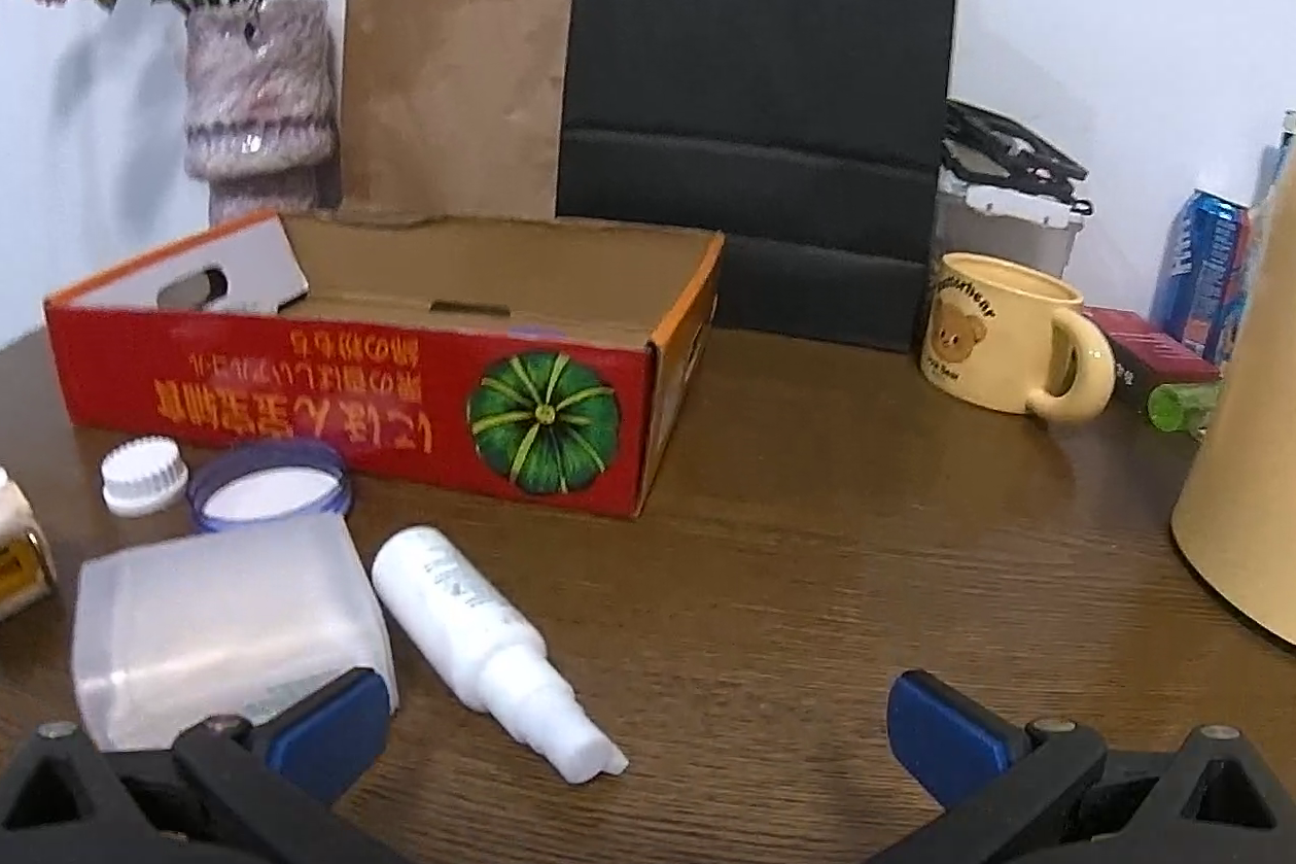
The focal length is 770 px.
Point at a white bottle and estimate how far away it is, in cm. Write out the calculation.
Location: (464, 626)
Edge pixels: (461, 699), (534, 627)
Apparent span = sqrt((534 - 461)**2 + (699 - 627)**2) = 103 px
Physical span ~ 2.7 cm
Distance from the camera = focal length * physical span / apparent span = 770 * 2.7 / 103 = 20.2 cm
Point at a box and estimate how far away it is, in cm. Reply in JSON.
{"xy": [493, 357], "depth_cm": 26.9}
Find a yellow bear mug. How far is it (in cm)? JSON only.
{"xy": [1008, 334], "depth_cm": 40.2}
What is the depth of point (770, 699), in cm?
21.8
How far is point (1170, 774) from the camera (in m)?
0.07
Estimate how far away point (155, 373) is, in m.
0.30
